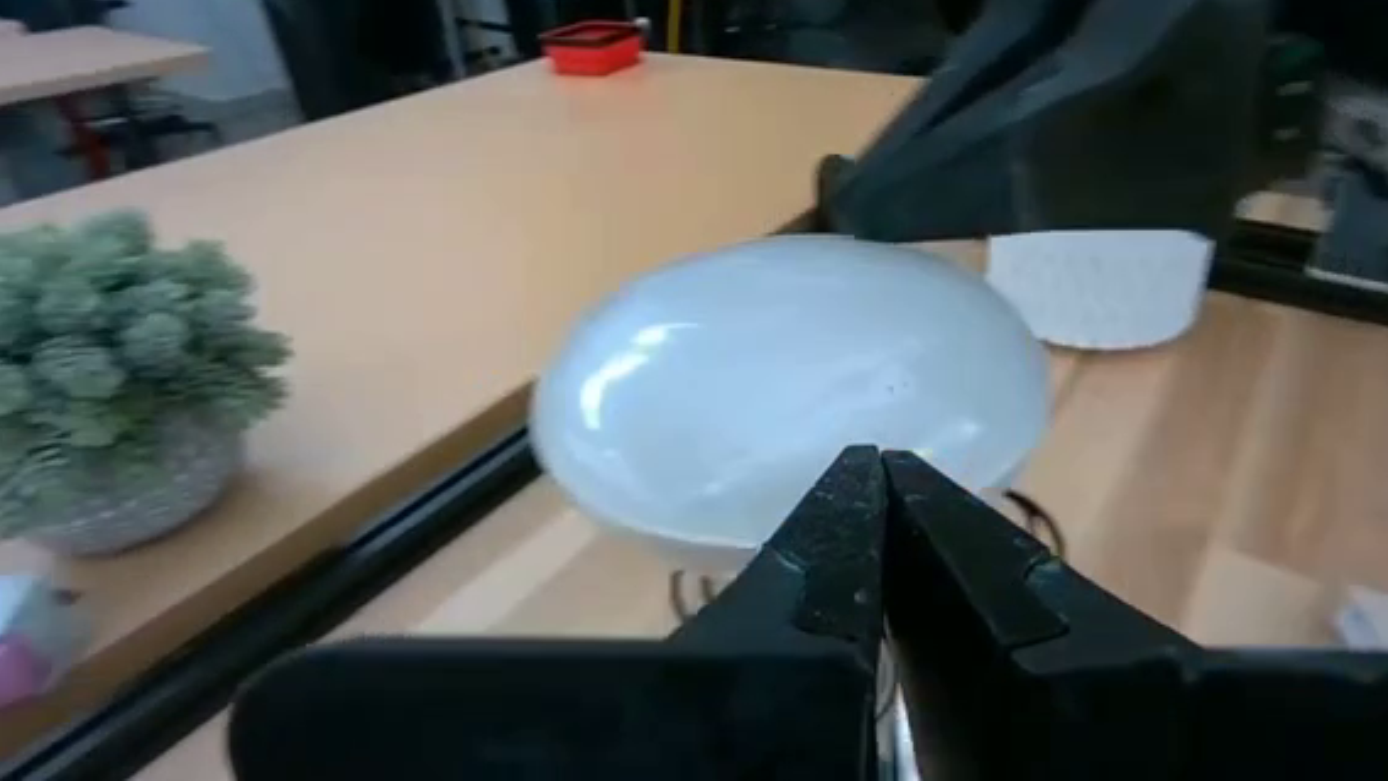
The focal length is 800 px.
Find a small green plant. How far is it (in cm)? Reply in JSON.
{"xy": [130, 348], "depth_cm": 30.0}
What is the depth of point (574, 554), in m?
0.331
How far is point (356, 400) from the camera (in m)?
0.446
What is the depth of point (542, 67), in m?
1.192
